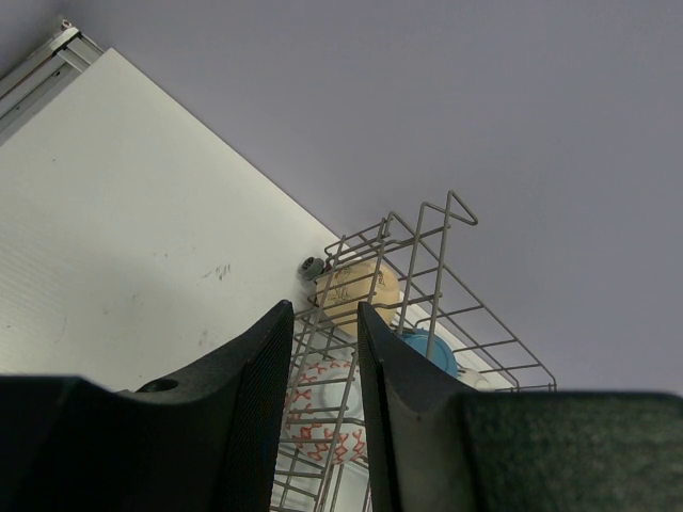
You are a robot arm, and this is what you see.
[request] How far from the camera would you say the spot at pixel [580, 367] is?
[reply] 30.9 in
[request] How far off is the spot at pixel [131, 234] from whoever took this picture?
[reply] 17.7 in
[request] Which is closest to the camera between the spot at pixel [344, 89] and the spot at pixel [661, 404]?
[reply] the spot at pixel [661, 404]
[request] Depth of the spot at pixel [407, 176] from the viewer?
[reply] 21.3 in
